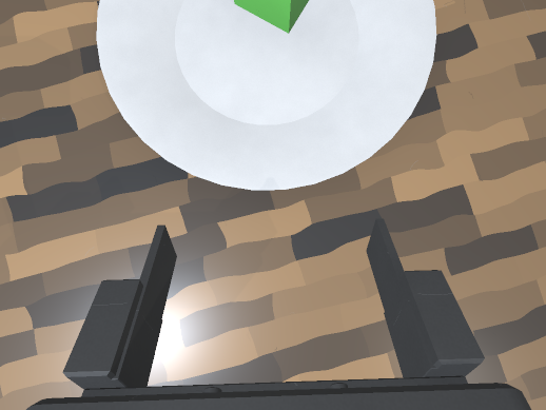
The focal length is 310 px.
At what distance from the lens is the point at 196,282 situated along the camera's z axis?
21.5 cm

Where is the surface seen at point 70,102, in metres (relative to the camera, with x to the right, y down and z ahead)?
(-0.151, -0.075, 0.236)

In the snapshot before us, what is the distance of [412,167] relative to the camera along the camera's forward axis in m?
0.228

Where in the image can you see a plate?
[259, 74]

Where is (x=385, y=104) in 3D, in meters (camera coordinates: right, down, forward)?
(0.078, -0.069, 0.221)

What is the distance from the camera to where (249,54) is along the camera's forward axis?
237 mm

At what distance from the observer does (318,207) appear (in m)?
0.223

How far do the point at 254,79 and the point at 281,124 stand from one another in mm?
40

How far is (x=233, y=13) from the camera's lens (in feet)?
0.796

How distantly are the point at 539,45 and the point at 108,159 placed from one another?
0.332m

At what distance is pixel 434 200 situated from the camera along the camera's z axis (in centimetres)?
22.4

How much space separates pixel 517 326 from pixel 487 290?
3.1cm

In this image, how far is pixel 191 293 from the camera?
8.41 inches

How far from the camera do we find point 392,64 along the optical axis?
22.7 cm
